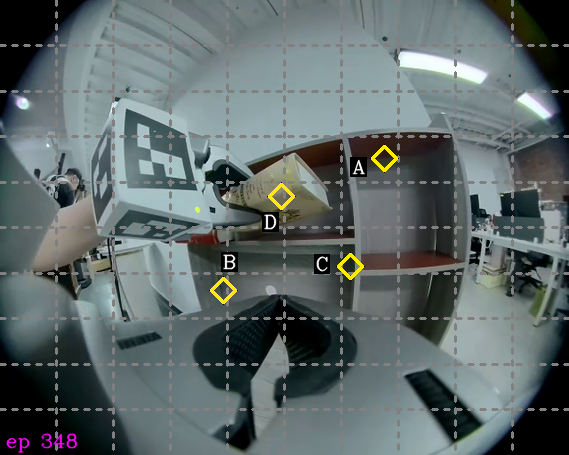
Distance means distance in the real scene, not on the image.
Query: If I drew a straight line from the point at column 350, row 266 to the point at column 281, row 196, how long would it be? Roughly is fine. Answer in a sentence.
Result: I get 33 centimetres.
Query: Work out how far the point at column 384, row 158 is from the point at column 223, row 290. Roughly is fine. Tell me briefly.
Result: Approximately 84 centimetres.
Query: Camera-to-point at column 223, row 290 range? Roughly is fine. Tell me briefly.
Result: About 61 centimetres from the camera.
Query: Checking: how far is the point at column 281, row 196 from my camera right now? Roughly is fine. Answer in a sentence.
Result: The depth is 16 centimetres.
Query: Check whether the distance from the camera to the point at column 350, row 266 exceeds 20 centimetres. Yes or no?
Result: yes
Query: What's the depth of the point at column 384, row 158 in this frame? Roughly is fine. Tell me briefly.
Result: Approximately 30 centimetres.
